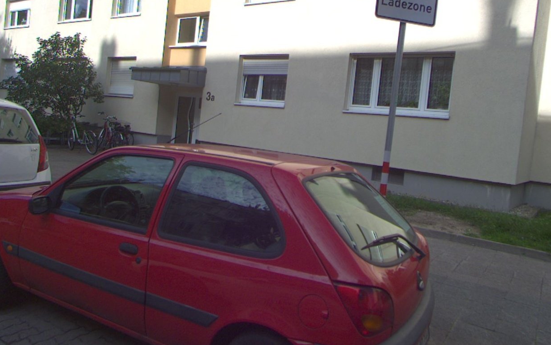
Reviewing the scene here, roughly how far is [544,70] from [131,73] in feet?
42.2

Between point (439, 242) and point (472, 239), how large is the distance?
50cm

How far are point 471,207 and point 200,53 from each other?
30.2ft

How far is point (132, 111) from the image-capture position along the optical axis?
1548 cm

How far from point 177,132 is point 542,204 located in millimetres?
11052

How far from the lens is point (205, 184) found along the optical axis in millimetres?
2555

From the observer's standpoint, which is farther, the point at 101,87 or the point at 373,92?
the point at 101,87

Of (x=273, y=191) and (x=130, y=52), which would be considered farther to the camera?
(x=130, y=52)

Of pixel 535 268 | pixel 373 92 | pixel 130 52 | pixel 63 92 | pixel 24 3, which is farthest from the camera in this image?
pixel 24 3

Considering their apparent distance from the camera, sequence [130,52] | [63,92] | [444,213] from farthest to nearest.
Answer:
[130,52] > [63,92] > [444,213]

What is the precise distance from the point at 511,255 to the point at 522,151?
308 centimetres

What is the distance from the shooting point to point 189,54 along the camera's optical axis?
14.3 m

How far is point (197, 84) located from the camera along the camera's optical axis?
1299 cm

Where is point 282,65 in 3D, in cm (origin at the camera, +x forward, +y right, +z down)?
(1197, 20, -282)

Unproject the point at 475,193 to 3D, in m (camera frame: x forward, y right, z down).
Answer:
(9.13, 4.13, 0.41)

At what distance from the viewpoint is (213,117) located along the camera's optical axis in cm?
1318

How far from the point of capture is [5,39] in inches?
830

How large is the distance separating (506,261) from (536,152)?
585 cm

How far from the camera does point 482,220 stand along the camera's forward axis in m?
7.83

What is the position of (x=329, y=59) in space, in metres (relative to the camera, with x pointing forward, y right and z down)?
(10.88, 1.36, -2.71)

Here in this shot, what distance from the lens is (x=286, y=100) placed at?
38.2 ft

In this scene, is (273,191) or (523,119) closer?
(273,191)

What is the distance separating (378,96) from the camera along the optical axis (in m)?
10.4
